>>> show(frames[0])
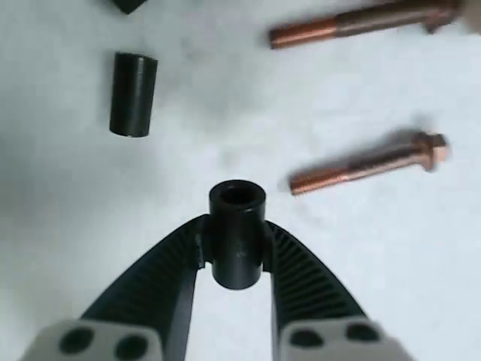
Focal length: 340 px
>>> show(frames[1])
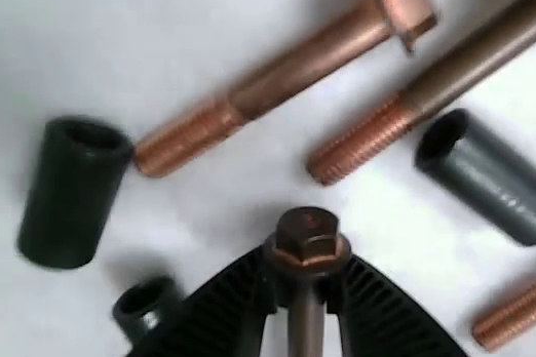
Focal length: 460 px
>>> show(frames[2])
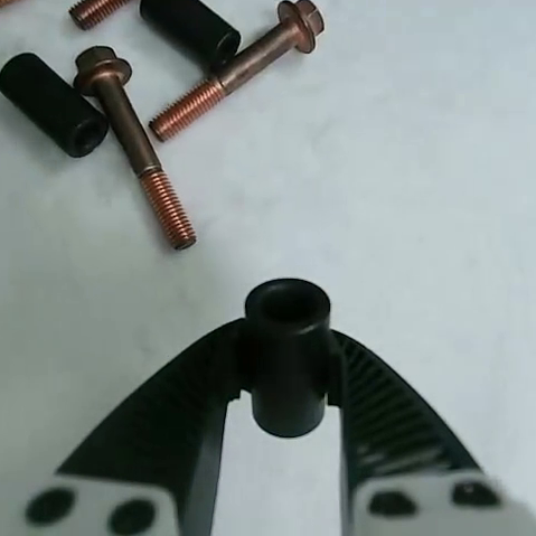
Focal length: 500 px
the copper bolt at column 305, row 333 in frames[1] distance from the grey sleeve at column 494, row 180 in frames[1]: 0.06 m
